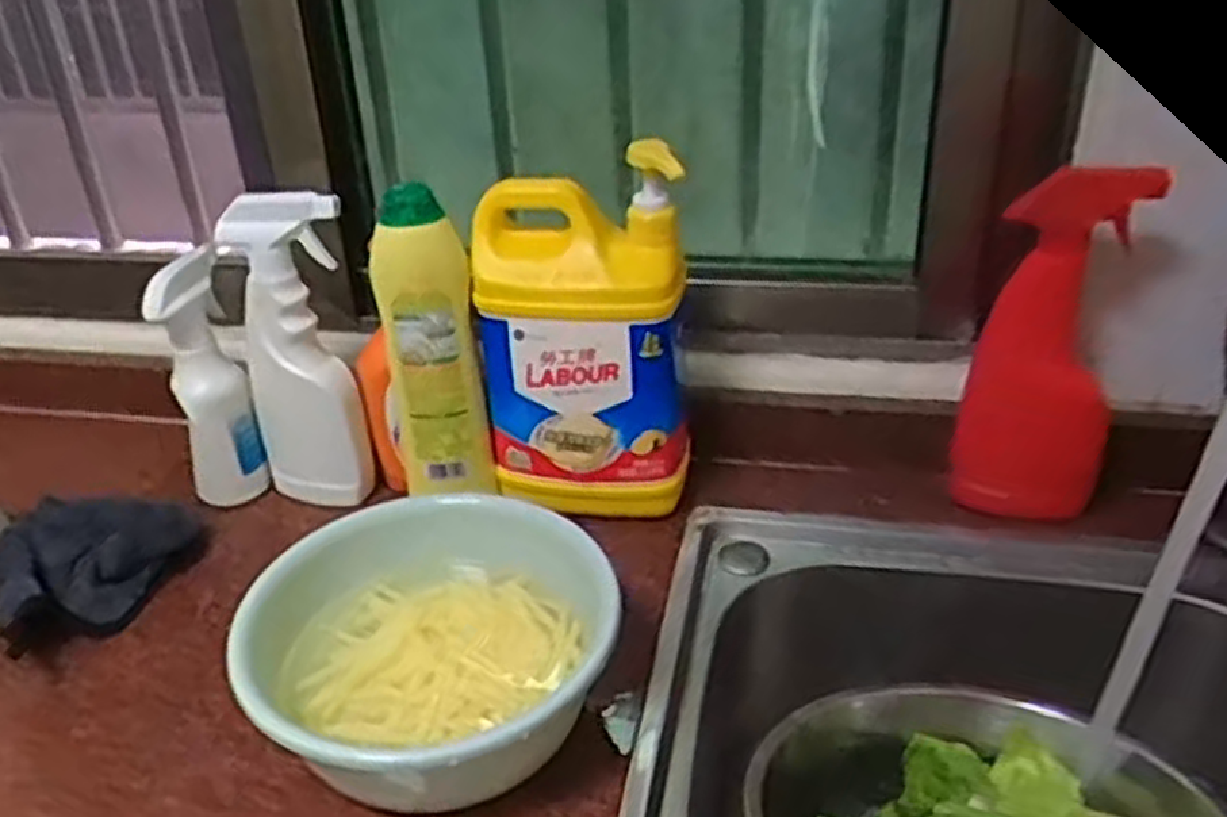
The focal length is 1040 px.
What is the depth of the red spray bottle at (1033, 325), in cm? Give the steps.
Edge pixels: (1095, 166), (1008, 517)
True size ≈ 25.3 cm
Size in pixels = sqrt((1095 - 1008)^2 + (517 - 166)^2) = 362 px
Distance = focal length * true size / size in pixels = 1040 * 25.3 / 362 = 72.7 cm
